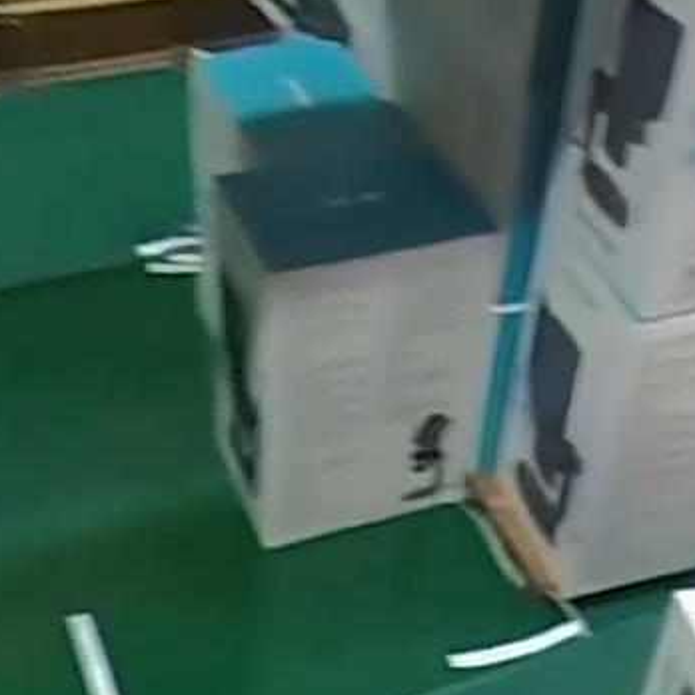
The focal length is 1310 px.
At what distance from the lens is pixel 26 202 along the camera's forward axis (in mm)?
1370

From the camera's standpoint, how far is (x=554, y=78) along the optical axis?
67.7 cm

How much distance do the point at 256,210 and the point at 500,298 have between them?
0.158 metres

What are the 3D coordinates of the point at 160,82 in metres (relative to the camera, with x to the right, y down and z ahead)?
(-0.185, -0.262, 1.304)

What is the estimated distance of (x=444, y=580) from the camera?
2.961 feet

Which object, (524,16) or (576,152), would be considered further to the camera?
(524,16)

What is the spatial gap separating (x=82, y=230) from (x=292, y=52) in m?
0.534

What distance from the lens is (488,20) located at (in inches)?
33.88

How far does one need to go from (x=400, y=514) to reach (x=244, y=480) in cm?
10.9

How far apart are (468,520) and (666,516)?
6.21 inches

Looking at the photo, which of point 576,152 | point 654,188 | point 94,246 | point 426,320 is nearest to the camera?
point 654,188

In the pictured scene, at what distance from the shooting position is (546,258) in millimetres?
760

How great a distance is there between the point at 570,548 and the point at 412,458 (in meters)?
0.123

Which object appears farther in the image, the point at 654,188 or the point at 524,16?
the point at 524,16

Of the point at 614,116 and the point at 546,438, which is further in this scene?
the point at 546,438

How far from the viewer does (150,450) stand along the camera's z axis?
45.27 inches

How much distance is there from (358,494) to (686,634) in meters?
0.261

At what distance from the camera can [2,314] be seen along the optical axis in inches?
41.78

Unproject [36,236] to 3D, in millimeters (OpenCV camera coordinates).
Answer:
(-329, -117, 1391)

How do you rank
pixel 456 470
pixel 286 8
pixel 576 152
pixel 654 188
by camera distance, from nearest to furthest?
pixel 654 188 < pixel 576 152 < pixel 456 470 < pixel 286 8

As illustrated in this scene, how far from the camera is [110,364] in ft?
3.642

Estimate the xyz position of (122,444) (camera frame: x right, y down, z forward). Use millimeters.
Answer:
(-195, 84, 1139)

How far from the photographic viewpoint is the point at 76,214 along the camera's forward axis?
137.6 centimetres
